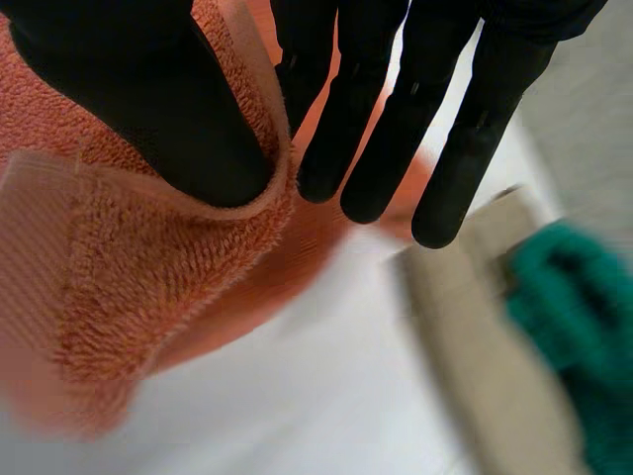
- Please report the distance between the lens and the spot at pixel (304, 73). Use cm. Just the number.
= 13.1
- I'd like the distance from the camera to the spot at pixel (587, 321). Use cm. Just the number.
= 21.8
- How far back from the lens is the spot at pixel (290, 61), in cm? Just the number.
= 13.0
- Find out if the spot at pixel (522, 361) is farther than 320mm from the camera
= No.
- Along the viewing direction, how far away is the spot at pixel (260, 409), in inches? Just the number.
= 7.9
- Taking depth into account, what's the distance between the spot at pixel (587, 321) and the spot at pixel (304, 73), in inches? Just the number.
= 8.2
